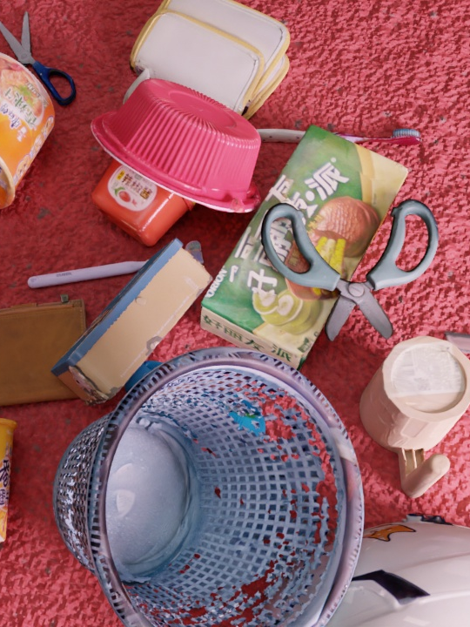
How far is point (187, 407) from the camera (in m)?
0.730
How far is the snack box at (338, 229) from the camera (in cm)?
81.0
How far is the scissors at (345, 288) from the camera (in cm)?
76.1
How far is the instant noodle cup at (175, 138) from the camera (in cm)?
80.7
